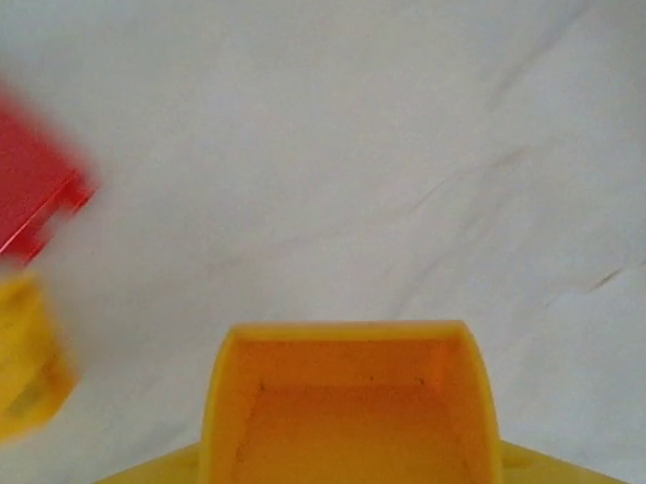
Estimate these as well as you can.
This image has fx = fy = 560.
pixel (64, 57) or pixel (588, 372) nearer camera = pixel (64, 57)
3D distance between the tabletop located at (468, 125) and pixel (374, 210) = 41 mm
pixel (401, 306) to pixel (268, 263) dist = 42 mm
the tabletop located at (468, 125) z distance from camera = 171 mm
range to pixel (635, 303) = 187 mm
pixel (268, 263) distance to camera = 156 mm
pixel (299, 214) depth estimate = 158 mm
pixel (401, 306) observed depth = 166 mm
